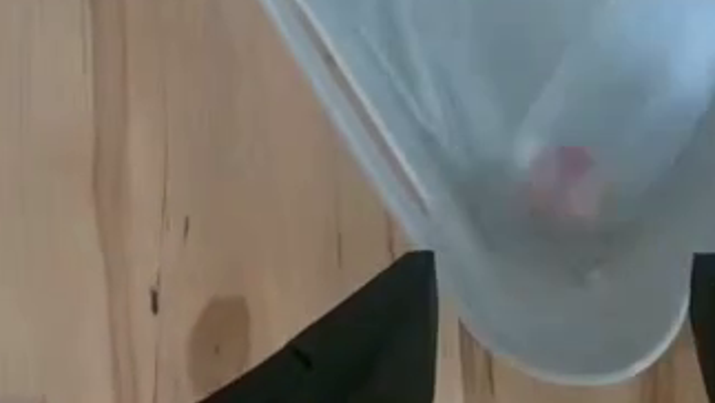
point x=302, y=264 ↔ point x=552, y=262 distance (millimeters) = 69
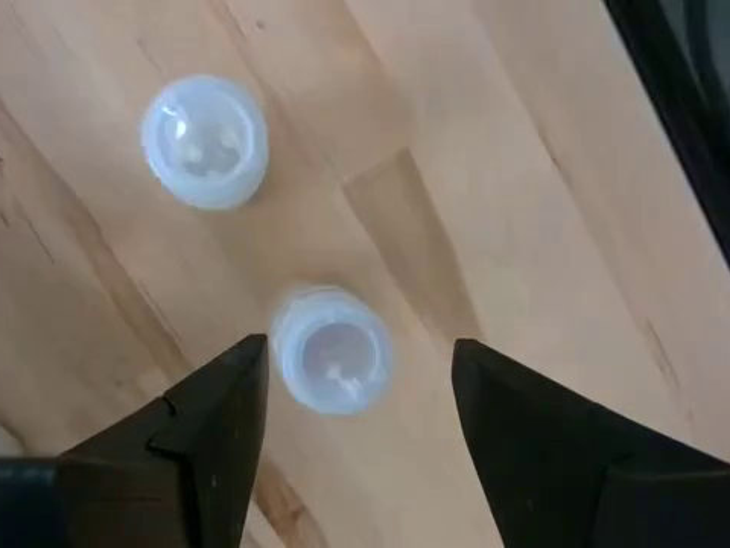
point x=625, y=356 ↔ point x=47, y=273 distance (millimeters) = 239
